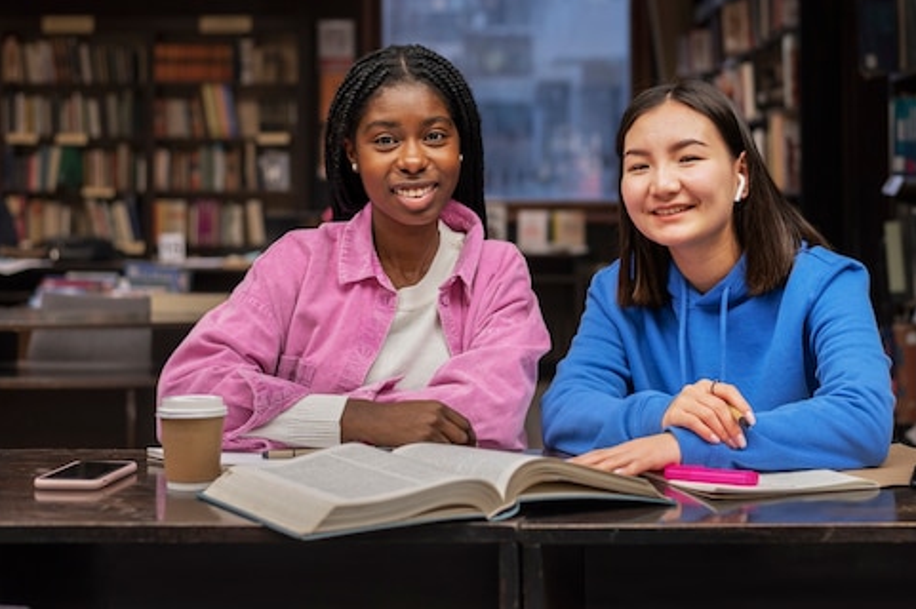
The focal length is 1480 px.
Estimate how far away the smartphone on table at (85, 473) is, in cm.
151.6
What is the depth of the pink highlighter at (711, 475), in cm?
151.0
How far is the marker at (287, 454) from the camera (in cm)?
171.2
